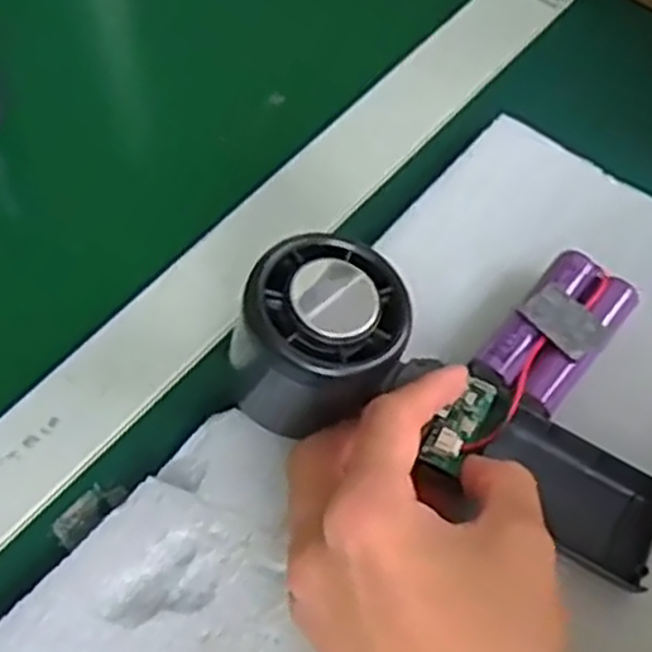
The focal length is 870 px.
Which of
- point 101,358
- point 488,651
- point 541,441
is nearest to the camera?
point 488,651

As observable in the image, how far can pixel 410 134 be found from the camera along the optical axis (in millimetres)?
434

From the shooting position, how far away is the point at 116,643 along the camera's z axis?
10.71 inches

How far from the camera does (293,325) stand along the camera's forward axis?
0.917 ft

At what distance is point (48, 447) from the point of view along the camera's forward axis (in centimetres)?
32.5

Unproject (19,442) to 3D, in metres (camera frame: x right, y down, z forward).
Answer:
(-0.118, 0.045, 0.326)

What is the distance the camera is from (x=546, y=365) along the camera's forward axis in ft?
1.06

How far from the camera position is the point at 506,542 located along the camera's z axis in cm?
24.2

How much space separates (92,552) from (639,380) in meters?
0.22

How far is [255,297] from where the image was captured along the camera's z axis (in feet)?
0.94

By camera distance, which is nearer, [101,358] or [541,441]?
[541,441]

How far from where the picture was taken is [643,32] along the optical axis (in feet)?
1.53

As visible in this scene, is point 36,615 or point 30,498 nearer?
point 36,615

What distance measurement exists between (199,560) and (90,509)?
0.159 ft

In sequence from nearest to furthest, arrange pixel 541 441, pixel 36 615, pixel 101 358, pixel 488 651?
1. pixel 488 651
2. pixel 36 615
3. pixel 541 441
4. pixel 101 358

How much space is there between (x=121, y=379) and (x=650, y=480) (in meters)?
0.20

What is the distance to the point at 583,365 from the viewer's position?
323 mm

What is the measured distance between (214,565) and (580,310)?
0.17 metres

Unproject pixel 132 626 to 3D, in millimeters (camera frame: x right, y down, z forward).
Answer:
(-65, 100, 277)

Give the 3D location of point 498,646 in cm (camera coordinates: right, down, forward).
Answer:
(4.6, 8.4, 22.2)

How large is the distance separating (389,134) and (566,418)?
178 millimetres
